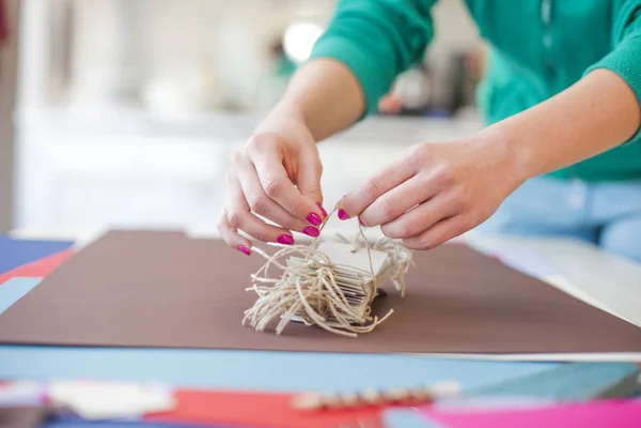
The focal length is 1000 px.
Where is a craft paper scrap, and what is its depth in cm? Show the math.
Pixel: (111, 398)
Endpoints: (49, 396), (174, 401)
Size in the image = √((174 − 49)² + (401 − 396)²) = 125 px
Real size ≈ 7.9 cm
Depth = focal length × real size ÷ size in the image = 1000 × 7.9 ÷ 125 = 63.2 cm
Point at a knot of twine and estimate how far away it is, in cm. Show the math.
Pixel: (322, 287)
Endpoints: (245, 312), (407, 270)
Size in the image = √((407 − 245)² + (312 − 270)²) = 167 px
Real size ≈ 13.1 cm
Depth = focal length × real size ÷ size in the image = 1000 × 13.1 ÷ 167 = 78.4 cm
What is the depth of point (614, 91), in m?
0.86
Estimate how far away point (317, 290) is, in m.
0.78
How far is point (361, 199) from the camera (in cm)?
80.1
